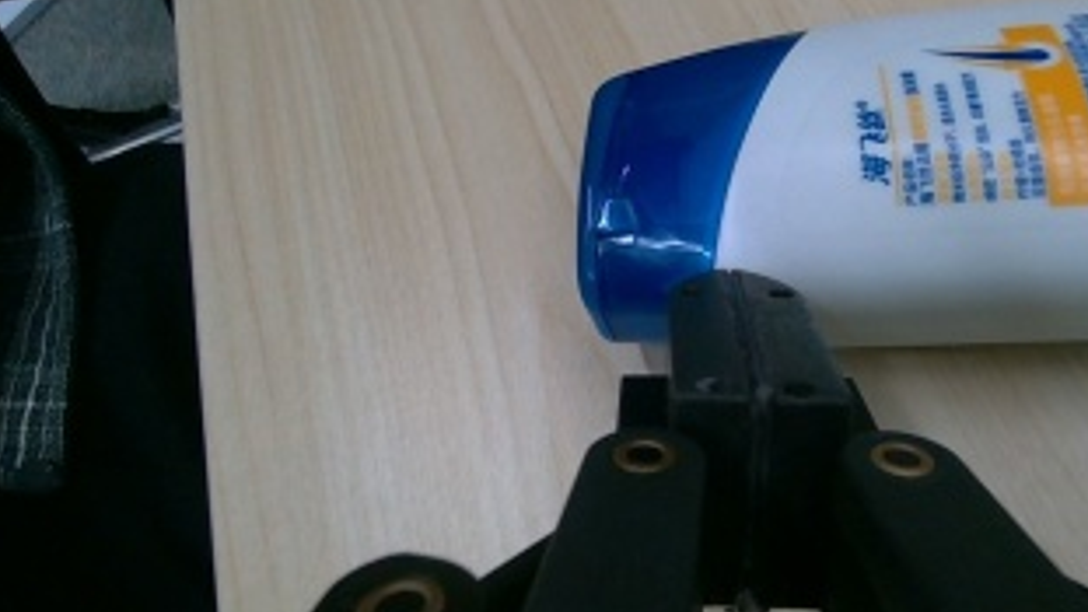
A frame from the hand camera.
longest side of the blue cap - 4.5 centimeters.
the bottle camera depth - 10.6 centimeters.
